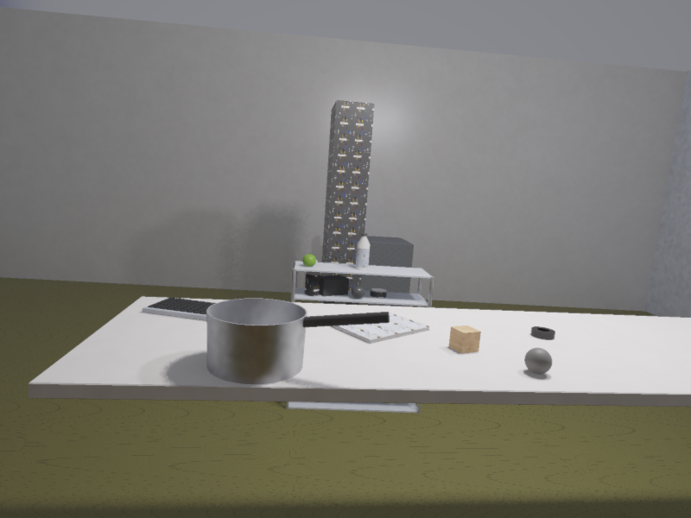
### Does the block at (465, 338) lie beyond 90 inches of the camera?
Nope.

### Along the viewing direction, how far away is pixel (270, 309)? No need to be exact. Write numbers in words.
Forty-one inches.

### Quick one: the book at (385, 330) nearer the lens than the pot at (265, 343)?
Nope.

